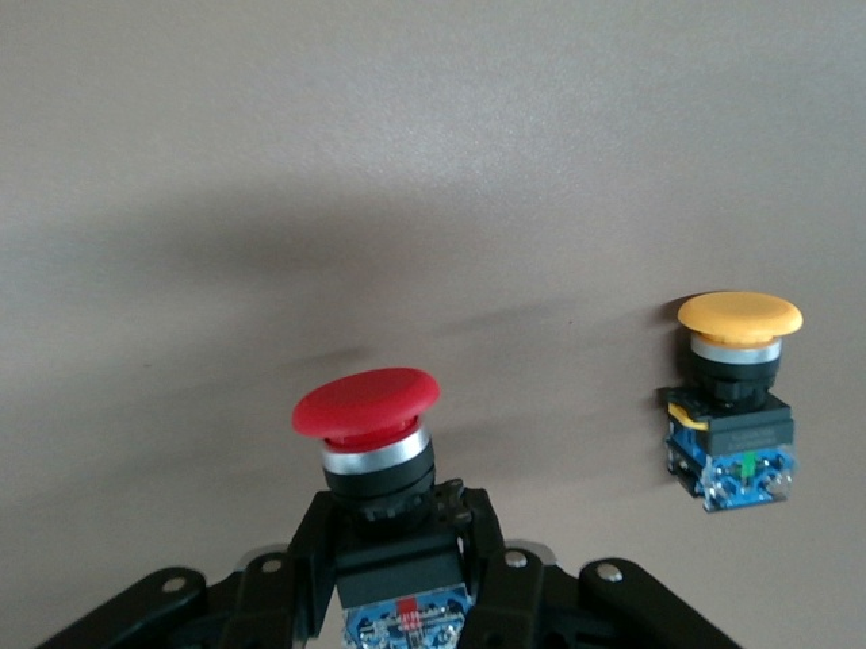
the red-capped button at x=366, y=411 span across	3.9 centimeters
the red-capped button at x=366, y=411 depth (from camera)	13.1 centimeters
